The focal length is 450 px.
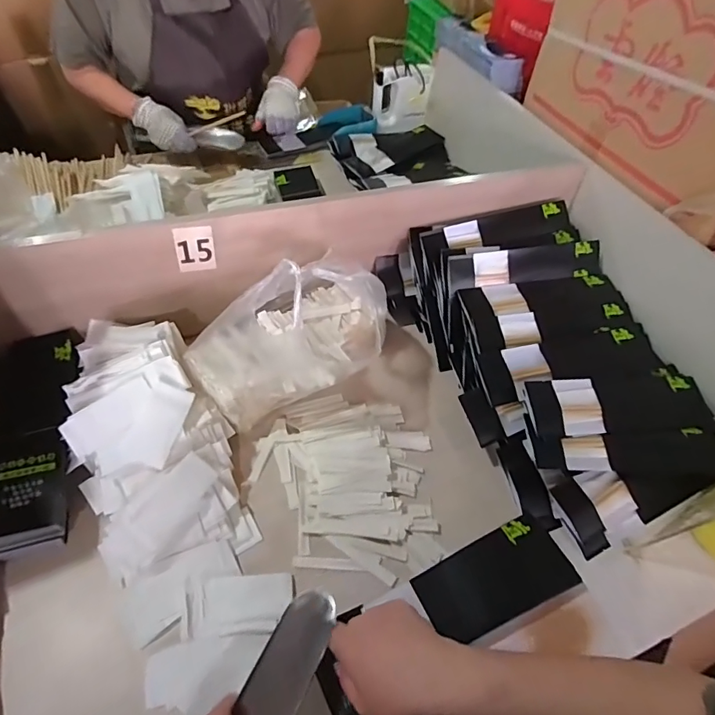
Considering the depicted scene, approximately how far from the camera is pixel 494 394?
60.9 centimetres

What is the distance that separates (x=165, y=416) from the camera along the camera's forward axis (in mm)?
510

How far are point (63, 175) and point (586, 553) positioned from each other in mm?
1072

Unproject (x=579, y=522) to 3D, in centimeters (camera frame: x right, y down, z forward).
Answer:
(26.9, 20.0, 54.4)

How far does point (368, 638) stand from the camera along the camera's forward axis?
0.396 meters

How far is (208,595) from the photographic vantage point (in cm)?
47.8

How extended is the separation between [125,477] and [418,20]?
1927mm

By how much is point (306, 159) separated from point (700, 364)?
2.981 feet

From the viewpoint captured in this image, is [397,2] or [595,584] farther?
[397,2]

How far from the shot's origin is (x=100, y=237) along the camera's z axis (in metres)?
0.589

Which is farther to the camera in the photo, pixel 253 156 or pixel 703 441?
pixel 253 156

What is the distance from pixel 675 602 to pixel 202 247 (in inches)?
28.28

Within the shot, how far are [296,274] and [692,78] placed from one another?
0.586m

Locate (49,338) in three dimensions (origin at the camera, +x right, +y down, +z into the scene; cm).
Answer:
(-44.7, -2.8, 65.0)

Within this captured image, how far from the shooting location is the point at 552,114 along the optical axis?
0.818 meters

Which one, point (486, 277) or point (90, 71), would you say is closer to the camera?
point (486, 277)

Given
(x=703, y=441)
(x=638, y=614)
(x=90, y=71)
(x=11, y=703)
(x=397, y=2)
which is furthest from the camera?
(x=397, y=2)

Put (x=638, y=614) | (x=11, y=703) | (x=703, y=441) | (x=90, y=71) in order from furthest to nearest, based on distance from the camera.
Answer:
1. (x=90, y=71)
2. (x=703, y=441)
3. (x=638, y=614)
4. (x=11, y=703)

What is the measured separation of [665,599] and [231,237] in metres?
0.691

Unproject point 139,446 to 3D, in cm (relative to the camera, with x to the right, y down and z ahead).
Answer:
(-24.2, 9.8, 49.9)

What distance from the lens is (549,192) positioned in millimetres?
765

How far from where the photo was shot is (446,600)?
0.477 meters

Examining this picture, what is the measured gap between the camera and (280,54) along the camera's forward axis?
1.069 m
